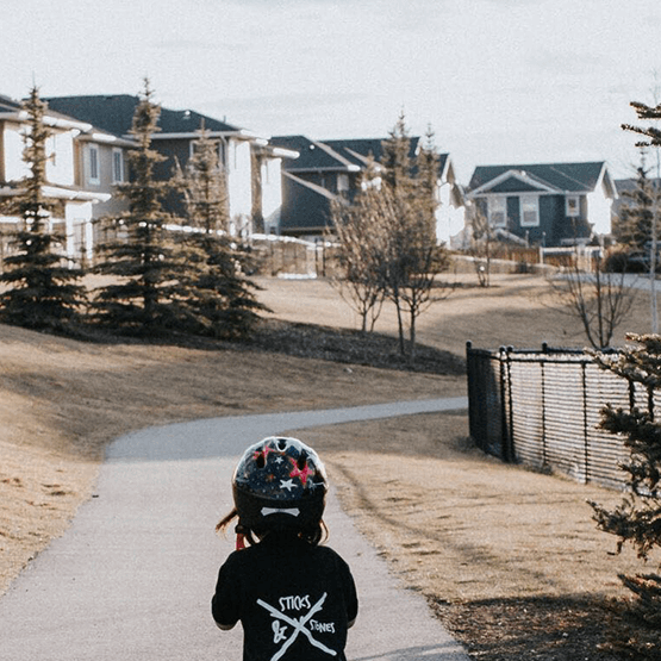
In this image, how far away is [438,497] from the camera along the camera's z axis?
18134 millimetres

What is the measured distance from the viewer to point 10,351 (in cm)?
3834

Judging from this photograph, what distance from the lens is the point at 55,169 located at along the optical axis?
6238 centimetres

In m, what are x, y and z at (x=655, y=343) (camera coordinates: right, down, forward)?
(1.77, 0.07, 7.85)

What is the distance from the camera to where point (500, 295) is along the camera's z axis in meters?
68.2

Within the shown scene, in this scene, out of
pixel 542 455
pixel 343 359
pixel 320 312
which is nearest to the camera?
pixel 542 455

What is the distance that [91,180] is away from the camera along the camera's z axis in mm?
66766

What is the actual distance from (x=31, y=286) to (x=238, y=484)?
4121cm

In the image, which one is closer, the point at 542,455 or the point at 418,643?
the point at 418,643

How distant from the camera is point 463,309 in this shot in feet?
207

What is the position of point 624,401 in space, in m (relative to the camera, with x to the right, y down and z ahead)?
(3.84, 0.94, 18.81)

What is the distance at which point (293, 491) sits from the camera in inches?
203

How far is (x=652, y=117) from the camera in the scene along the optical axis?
788 cm

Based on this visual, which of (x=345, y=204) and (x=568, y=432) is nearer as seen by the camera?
(x=568, y=432)

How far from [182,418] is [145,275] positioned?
15.5 metres

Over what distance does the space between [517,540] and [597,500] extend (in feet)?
14.0

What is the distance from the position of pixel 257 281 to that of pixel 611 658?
57.9 m

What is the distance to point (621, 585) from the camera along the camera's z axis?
11.4 meters

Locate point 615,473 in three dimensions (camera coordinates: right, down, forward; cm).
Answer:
(401, 201, 2022)

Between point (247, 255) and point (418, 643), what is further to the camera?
point (247, 255)

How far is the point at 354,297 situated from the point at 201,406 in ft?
73.1

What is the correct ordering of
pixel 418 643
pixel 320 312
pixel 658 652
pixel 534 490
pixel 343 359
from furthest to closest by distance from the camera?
pixel 320 312 > pixel 343 359 > pixel 534 490 > pixel 418 643 > pixel 658 652

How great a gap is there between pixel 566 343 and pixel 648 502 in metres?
44.9
